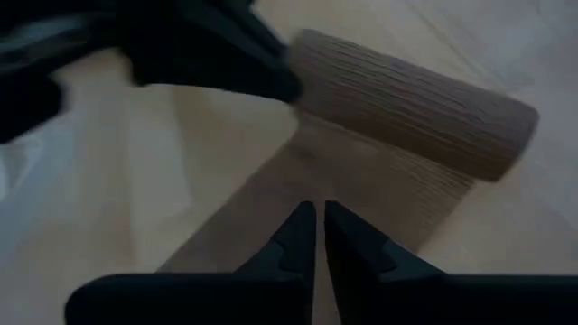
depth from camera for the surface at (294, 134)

19.2 centimetres.

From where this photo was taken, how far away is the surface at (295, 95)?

13.6 centimetres.

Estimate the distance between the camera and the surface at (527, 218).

13.6 centimetres.

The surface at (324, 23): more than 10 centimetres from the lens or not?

Yep.

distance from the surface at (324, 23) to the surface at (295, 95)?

12.8 centimetres.

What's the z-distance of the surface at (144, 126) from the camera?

23.4 centimetres.

